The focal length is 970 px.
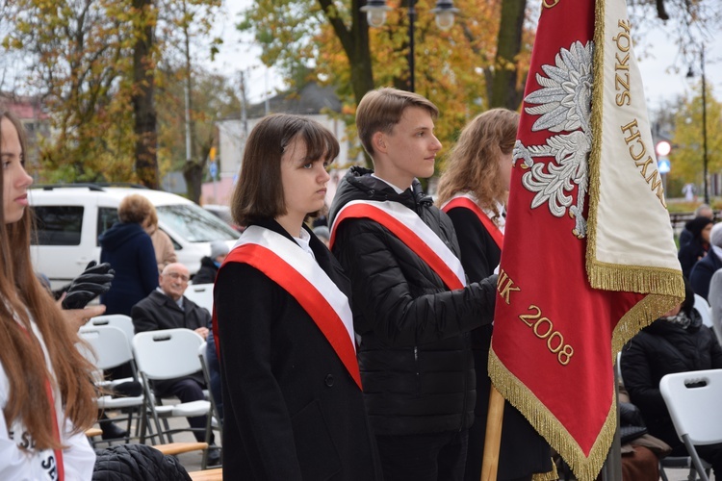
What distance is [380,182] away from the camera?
11.0ft

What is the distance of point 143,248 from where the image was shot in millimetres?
8586

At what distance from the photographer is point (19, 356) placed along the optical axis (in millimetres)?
1840

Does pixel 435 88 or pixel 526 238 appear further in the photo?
pixel 435 88

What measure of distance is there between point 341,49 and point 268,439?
15.0 m

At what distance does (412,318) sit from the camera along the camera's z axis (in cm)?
302

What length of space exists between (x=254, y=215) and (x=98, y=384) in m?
0.78

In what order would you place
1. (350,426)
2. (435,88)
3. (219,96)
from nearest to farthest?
1. (350,426)
2. (435,88)
3. (219,96)

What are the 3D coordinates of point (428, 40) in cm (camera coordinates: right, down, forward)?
(132, -388, 1892)

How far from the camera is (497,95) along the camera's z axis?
1334cm

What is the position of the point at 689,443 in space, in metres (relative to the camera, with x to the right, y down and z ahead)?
(1.55, 0.95, 4.57)

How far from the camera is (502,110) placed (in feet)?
12.5

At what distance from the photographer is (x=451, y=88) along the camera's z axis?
21906 mm

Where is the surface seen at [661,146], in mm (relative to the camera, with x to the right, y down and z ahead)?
(8046, -2510, 26031)

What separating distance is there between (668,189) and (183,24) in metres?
64.6

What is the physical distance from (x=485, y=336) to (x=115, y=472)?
1.39m

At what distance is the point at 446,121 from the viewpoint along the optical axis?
21125 millimetres

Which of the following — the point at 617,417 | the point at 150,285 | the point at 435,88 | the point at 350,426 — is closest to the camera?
the point at 350,426

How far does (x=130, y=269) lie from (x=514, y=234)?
6108 mm

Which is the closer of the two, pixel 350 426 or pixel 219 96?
pixel 350 426

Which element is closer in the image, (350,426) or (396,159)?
(350,426)

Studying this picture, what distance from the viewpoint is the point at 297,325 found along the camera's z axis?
2.68 m

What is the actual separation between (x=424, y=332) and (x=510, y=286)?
1.02 feet
